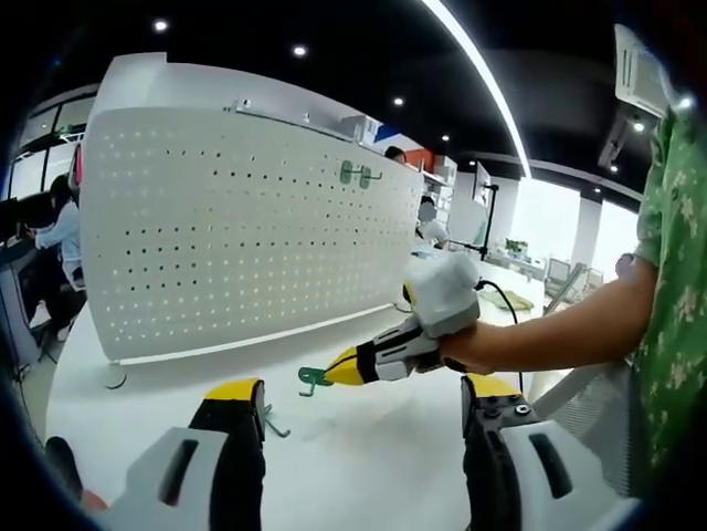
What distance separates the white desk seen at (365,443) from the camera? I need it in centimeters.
About 22.5 cm
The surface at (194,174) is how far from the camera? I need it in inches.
About 9.2 in
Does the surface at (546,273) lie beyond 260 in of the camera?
No
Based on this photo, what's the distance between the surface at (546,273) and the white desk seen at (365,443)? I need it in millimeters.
About 3892 mm
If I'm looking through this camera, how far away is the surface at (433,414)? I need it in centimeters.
About 28.1 cm
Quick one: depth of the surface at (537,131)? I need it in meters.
About 2.456 m
